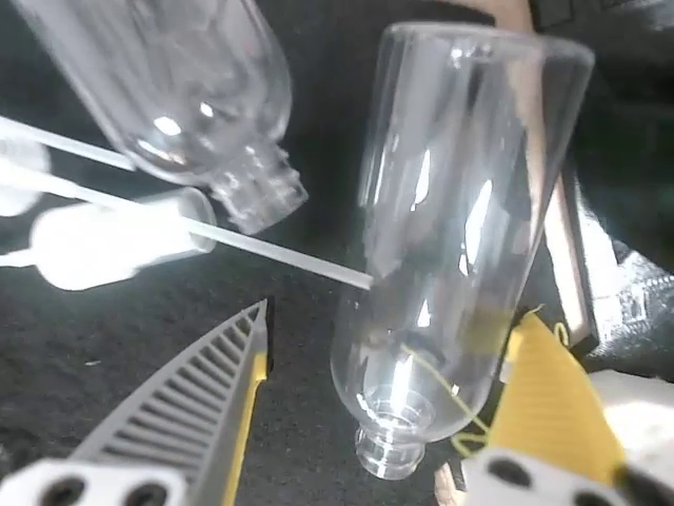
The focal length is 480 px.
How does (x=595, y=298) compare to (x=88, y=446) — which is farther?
(x=595, y=298)

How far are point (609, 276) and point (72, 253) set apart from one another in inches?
6.10

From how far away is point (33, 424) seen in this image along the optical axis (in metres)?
0.189

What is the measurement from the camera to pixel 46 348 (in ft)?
0.578

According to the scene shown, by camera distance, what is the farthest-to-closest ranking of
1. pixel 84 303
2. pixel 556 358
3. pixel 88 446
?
pixel 84 303
pixel 556 358
pixel 88 446

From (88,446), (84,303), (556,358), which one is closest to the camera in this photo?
(88,446)

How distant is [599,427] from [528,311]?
60 mm

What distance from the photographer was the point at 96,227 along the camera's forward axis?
137 millimetres

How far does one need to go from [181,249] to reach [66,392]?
0.092m

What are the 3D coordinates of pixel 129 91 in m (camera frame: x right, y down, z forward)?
(-0.041, -0.033, 0.102)

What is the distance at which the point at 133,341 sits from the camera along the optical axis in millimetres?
169

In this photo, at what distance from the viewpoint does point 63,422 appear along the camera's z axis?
186 millimetres

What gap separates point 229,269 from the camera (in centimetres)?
15.4

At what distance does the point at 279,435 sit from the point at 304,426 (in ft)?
0.035

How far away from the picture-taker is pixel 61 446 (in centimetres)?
19.0

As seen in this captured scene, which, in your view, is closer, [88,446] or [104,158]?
[88,446]

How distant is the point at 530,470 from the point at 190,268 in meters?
0.115

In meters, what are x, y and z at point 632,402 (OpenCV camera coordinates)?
(0.089, 0.045, 0.138)

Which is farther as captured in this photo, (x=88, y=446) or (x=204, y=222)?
(x=204, y=222)

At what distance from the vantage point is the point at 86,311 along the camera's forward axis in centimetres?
16.8

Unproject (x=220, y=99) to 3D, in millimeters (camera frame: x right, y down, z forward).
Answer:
(-23, -33, 107)

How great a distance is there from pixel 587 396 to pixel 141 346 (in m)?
0.138

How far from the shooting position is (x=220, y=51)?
105 mm
